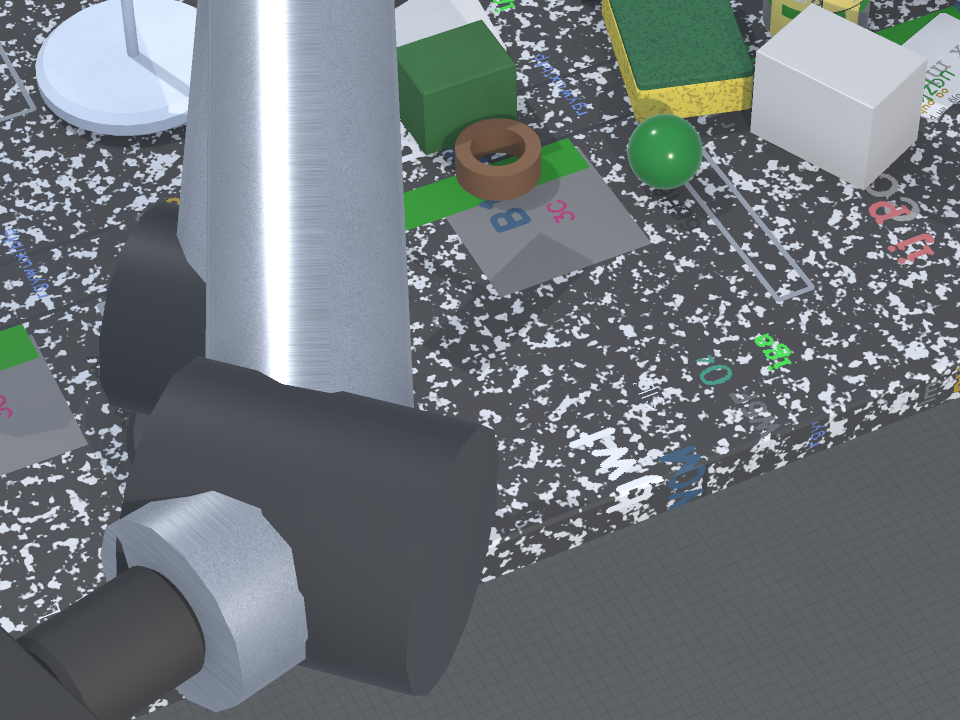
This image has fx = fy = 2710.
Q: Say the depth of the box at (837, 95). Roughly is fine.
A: 1.5m.
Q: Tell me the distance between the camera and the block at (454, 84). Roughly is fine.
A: 1.5m.
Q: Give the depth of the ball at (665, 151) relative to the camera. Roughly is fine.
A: 1.5m.
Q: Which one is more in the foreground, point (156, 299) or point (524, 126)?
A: Point (156, 299).
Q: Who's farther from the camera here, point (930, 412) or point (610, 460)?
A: Point (930, 412).
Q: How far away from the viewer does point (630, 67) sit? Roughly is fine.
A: 1.6m.
